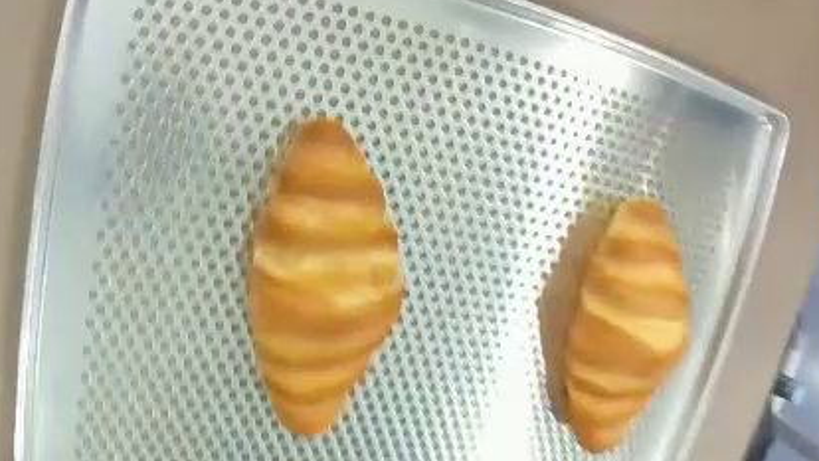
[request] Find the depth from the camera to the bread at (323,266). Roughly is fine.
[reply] About 29 centimeters
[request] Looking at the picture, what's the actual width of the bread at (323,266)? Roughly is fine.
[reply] About 7 centimeters
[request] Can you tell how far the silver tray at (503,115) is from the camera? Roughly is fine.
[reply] About 34 centimeters
